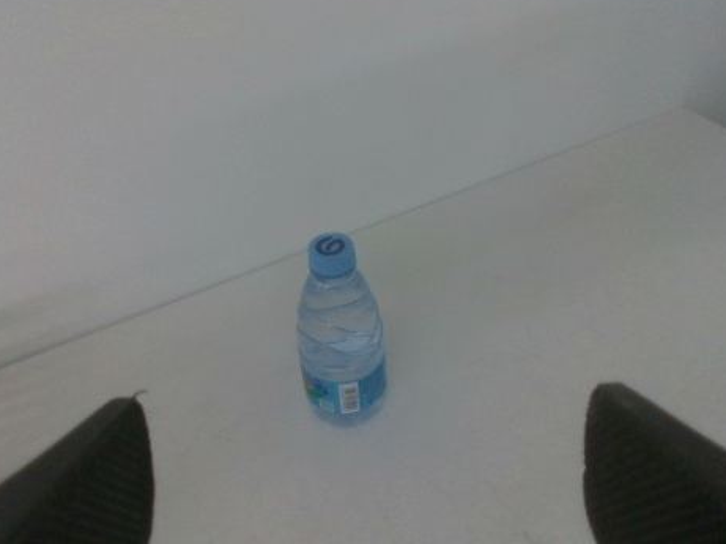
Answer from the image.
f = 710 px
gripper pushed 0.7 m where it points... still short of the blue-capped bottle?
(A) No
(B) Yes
A
